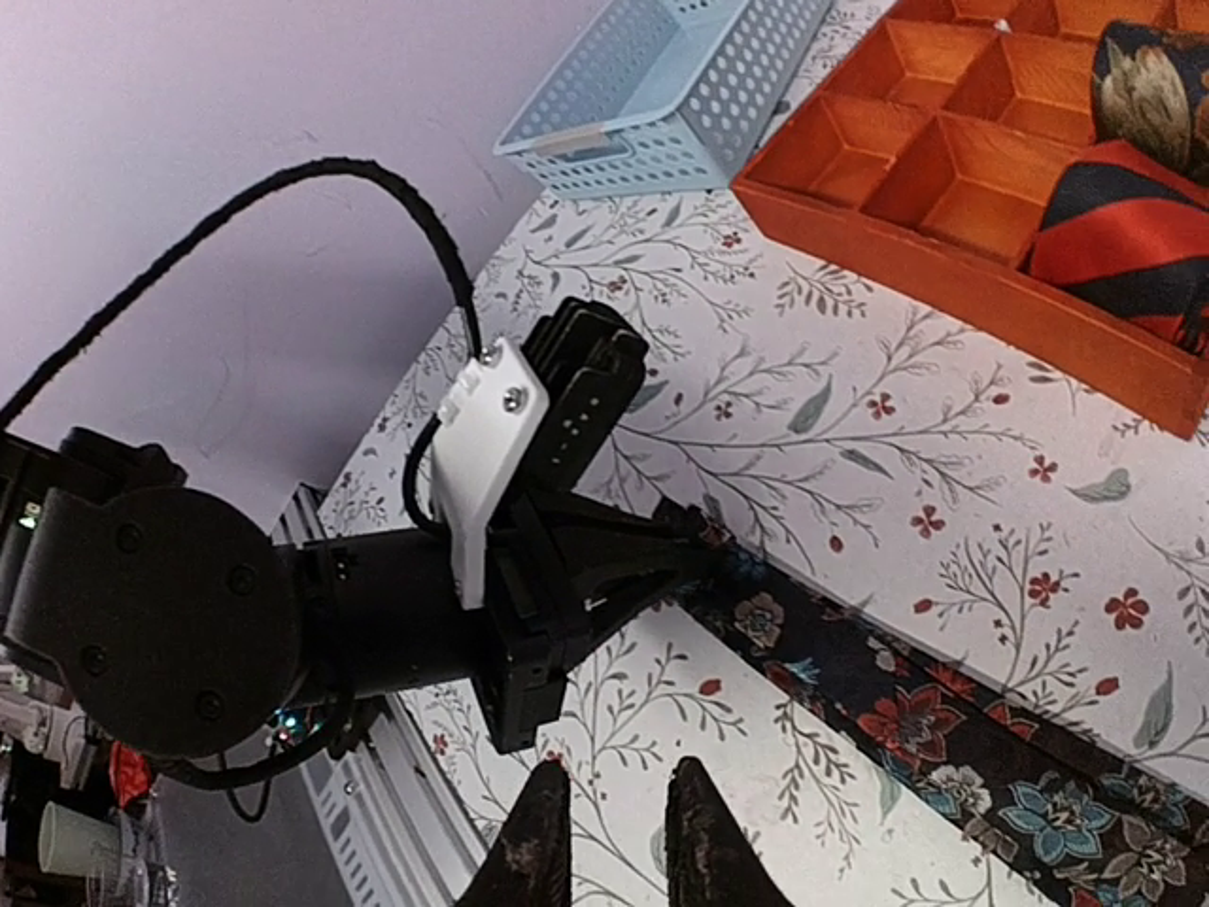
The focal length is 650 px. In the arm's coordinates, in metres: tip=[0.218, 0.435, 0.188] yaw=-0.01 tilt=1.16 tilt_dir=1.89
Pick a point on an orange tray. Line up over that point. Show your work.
Orange tray: pixel (913, 174)
Going straight down, the gripper lands at: (888, 787)
Offset right in the image ≈ 0.098 m
Offset up in the image ≈ 0.265 m
Image right, in the arm's axes = (cos(yaw), sin(yaw)) = (cos(-0.01), sin(-0.01)) = (1.000, -0.010)
Image up, in the arm's axes = (-sin(yaw), cos(yaw)) = (0.010, 1.000)
Move = offset right · image right + offset up · image up = 0.098 · (1.000, -0.010) + 0.265 · (0.010, 1.000) = (0.101, 0.264) m
Goal = tip + move = (0.218, 0.435) + (0.101, 0.264) = (0.319, 0.699) m
Distance to move = √(0.101² + 0.264²) = 0.283 m
Already lined up (within 0.02 m)? 0.283 ≥ 0.02, so no
